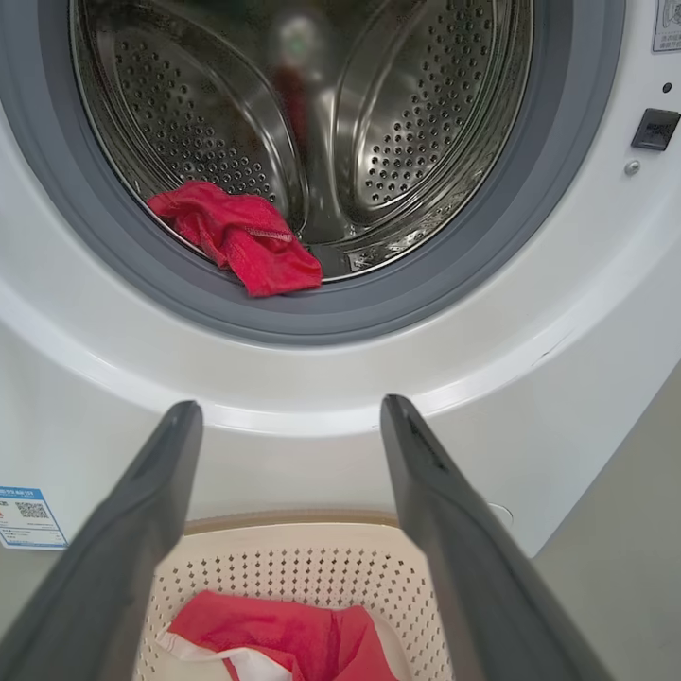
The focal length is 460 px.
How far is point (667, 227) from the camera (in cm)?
27.3
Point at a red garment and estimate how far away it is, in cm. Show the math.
Pixel: (232, 225)
Endpoints: (184, 184), (306, 288)
Apparent size = √((306 - 184)² + (288 - 184)²) = 160 px
Real size ≈ 12.5 cm
Depth = focal length · real size / apparent size = 460 · 12.5 / 160 = 35.9 cm
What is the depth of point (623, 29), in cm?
22.4
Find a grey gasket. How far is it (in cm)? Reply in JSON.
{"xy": [375, 304], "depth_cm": 31.3}
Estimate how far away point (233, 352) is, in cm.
33.3
